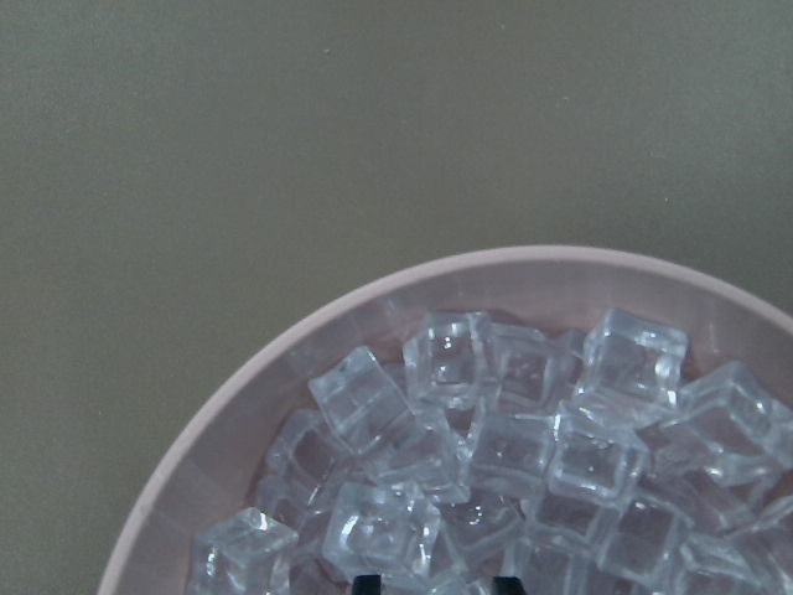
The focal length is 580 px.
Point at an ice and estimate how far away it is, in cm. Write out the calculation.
Position in the image: (240, 554)
Edges: (192, 551), (291, 551)
Size in the image = 291 - 192 = 99 px
Physical size ≈ 2.6 cm
Depth = focal length · physical size / size in the image = 580 · 2.6 / 99 = 15.2 cm
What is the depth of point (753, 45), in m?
0.249
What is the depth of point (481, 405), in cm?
16.5
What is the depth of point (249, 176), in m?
0.233
